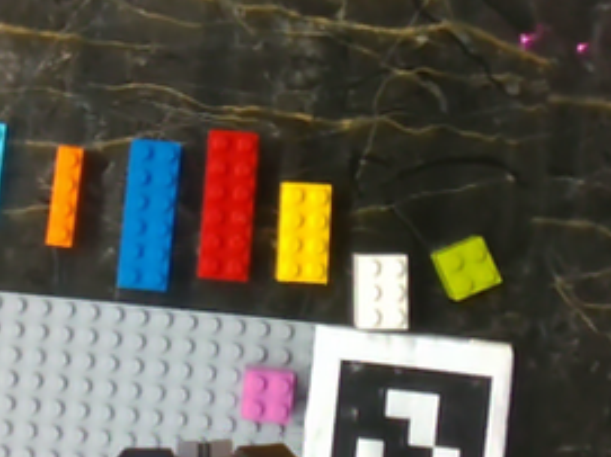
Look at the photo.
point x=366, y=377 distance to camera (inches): 13.3
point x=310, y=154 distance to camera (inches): 13.3
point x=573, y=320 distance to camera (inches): 13.7
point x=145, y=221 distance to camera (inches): 12.7
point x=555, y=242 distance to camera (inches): 13.7
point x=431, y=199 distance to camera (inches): 13.5
